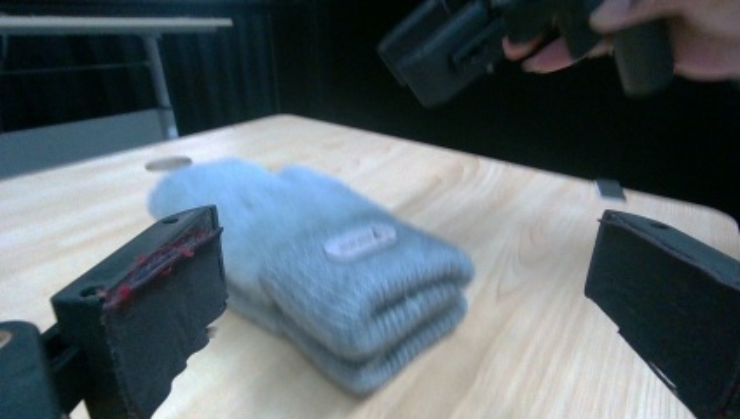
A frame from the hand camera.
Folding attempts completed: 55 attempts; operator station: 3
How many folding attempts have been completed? A total of 55 folding attempts have been completed.
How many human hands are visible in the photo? One human hand is visible, at the upper right.
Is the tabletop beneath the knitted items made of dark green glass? No, the tabletop is light in colour and has a wood-grain appearance.
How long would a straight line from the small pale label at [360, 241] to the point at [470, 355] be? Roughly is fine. 8 cm.
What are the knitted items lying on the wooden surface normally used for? Keeping the hands warm
